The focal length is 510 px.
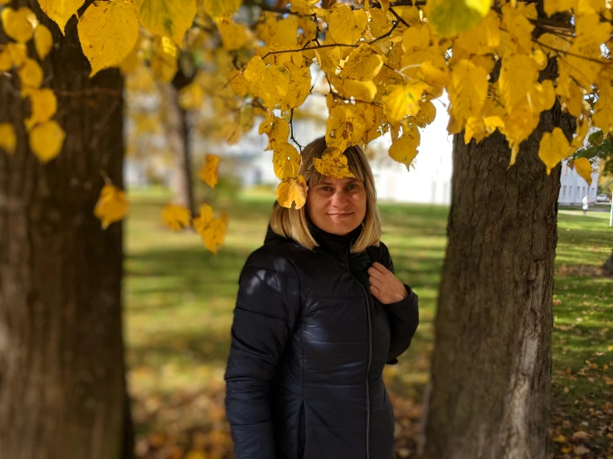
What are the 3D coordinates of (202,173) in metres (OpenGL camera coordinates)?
(-0.34, 0.18, -1.64)

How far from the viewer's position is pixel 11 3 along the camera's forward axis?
225 centimetres

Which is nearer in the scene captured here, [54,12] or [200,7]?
[54,12]

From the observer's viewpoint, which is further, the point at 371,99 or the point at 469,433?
the point at 469,433

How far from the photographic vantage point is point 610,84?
106 centimetres

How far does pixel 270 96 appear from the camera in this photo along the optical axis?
1.24 meters

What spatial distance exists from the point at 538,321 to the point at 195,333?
179 inches

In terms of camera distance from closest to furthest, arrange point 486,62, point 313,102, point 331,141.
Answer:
point 486,62
point 331,141
point 313,102

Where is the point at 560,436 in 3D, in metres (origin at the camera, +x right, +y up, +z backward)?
(1.03, -0.84, -2.05)

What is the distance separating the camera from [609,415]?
75.0 inches

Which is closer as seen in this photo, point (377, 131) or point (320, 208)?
point (377, 131)

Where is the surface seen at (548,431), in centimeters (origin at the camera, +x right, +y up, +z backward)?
(96, -80, -201)

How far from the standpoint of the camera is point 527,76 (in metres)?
0.94

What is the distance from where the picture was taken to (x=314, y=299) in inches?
63.3

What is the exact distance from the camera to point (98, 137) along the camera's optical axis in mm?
2572

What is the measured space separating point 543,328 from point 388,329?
635 millimetres

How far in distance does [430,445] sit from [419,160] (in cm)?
142

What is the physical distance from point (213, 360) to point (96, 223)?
281cm

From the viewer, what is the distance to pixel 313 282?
5.28 ft

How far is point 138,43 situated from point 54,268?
138 cm

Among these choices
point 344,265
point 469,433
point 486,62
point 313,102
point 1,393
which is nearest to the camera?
point 486,62

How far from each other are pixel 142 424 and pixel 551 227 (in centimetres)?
358

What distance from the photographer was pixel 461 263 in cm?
215
